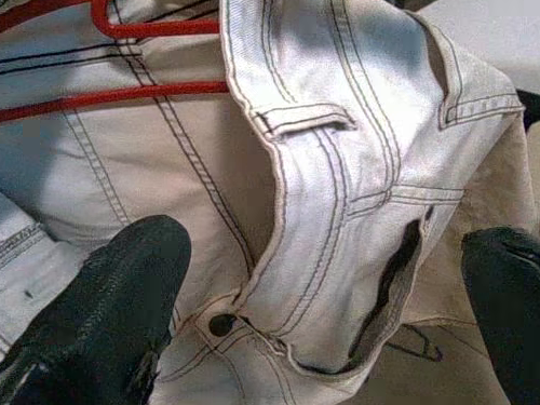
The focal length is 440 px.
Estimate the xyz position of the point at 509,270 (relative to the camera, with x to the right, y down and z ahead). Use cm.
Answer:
(4.5, 1.3, 8.1)

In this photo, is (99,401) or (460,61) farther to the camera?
(460,61)

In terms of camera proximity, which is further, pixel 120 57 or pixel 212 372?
pixel 212 372

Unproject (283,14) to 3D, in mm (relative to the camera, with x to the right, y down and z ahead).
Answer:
(6, -79, 185)

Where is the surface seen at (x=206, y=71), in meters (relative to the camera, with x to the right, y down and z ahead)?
(-0.032, -0.066, 0.226)

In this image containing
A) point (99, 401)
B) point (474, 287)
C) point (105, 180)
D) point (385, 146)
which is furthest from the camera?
point (105, 180)

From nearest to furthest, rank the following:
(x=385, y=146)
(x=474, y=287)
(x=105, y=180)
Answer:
(x=474, y=287)
(x=385, y=146)
(x=105, y=180)

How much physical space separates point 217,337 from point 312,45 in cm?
17.8

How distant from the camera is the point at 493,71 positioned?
0.227 m

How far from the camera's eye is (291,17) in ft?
0.612

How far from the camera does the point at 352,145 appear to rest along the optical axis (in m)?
0.186

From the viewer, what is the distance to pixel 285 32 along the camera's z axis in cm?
18.7

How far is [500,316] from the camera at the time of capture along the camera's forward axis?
83 mm

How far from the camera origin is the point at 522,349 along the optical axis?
2.98 inches

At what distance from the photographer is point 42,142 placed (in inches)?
9.53

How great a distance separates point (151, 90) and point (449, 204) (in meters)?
0.180

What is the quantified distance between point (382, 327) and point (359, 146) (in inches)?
5.31

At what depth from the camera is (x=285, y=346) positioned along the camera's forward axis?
0.239 metres

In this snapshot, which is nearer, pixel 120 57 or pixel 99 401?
pixel 99 401

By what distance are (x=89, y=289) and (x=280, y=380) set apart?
0.745 ft

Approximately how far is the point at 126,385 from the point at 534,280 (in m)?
0.071

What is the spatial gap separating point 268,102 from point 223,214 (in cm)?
12.1

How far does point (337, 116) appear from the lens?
184 millimetres
